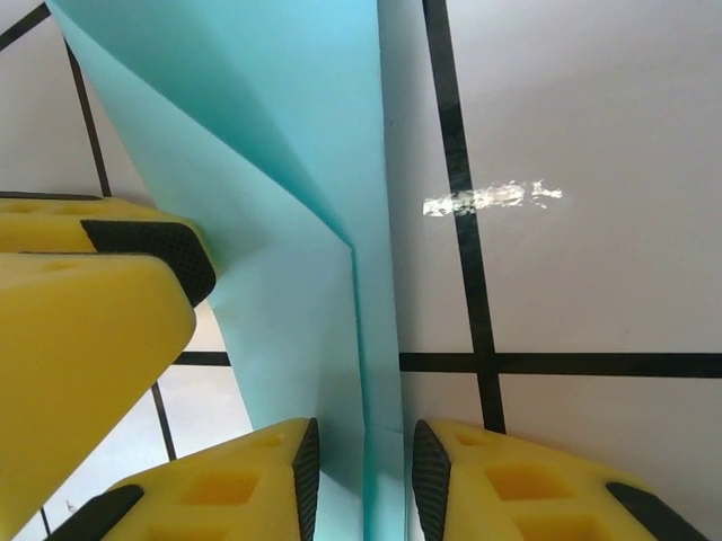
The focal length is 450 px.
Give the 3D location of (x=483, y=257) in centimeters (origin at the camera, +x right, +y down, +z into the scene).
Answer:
(2.1, -0.3, 7.7)

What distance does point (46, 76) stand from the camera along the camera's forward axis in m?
0.13

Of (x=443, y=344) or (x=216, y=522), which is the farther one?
(x=443, y=344)

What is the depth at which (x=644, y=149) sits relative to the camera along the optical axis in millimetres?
63

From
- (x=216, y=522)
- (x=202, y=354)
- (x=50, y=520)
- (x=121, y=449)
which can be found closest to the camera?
(x=216, y=522)

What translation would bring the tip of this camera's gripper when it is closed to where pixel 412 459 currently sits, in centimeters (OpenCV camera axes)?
(0.9, 0.4, 0.1)

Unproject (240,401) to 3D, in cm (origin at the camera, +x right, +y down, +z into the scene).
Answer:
(-3.1, 3.3, 11.5)

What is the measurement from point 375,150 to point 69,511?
19.4cm

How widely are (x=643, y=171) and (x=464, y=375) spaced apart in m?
0.04

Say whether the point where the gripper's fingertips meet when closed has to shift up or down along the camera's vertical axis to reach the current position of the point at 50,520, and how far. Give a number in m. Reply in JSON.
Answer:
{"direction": "down", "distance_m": 0.070}

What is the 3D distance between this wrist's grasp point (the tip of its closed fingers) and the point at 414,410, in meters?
0.01

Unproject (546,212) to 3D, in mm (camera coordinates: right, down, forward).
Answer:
(30, -10, 71)

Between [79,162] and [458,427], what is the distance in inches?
4.91

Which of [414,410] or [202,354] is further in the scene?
[202,354]

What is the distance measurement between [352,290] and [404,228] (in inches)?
0.60

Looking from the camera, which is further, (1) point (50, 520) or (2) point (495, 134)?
(1) point (50, 520)

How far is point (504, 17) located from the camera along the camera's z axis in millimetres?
68

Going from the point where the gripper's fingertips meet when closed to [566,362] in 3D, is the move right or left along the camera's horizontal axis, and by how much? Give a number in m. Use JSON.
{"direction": "right", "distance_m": 0.033}

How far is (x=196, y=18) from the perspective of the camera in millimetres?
90

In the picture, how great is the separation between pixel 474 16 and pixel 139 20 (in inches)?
2.93

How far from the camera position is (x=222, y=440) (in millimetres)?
122

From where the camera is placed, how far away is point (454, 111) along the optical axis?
7.5 centimetres

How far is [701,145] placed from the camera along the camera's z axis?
6.0cm

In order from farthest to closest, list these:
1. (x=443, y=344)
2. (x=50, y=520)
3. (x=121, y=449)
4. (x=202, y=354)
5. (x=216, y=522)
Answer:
(x=50, y=520) > (x=121, y=449) > (x=202, y=354) > (x=443, y=344) > (x=216, y=522)

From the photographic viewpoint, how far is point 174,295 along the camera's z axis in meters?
0.07

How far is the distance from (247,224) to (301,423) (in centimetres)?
4.2

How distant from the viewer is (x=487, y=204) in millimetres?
75
